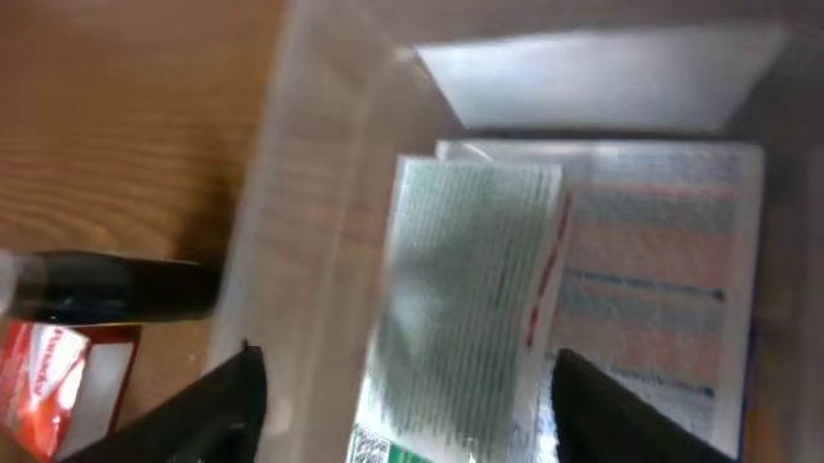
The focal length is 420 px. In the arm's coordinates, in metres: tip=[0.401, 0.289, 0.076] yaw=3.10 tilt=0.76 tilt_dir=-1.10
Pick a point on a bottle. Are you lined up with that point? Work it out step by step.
Bottle: at (72, 288)
Spot straight below the gripper: (446, 371)
Gap right in the image ≈ -0.159 m
Gap up in the image ≈ 0.025 m
Image right, in the arm's axes = (cos(yaw), sin(yaw)) = (cos(3.10), sin(3.10)) = (-0.999, 0.042)
Image up, in the arm's axes = (-sin(yaw), cos(yaw)) = (-0.042, -0.999)
Move = gap right × image right + gap up × image up = -0.159 × (-0.999, 0.042) + 0.025 × (-0.042, -0.999) = (0.158, -0.032) m
New position = tip + move = (0.401, 0.289) + (0.158, -0.032) = (0.559, 0.257) m
Length of the move = √(0.158² + (-0.032)²) = 0.161 m
Lined up (within 0.02 m)? 0.161 ≥ 0.02, so no
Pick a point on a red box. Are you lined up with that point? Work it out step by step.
Red box: at (67, 364)
Spot straight below the gripper: (446, 371)
Gap right in the image ≈ -0.231 m
Gap up in the image ≈ -0.013 m
Image right, in the arm's axes = (cos(yaw), sin(yaw)) = (cos(3.10), sin(3.10)) = (-0.999, 0.042)
Image up, in the arm's axes = (-sin(yaw), cos(yaw)) = (-0.042, -0.999)
Move = gap right × image right + gap up × image up = -0.231 × (-0.999, 0.042) + (-0.013) × (-0.042, -0.999) = (0.231, 0.003) m
New position = tip + move = (0.401, 0.289) + (0.231, 0.003) = (0.632, 0.292) m
Length of the move = √(0.231² + 0.003²) = 0.231 m
Lined up (within 0.02 m)? 0.231 ≥ 0.02, so no
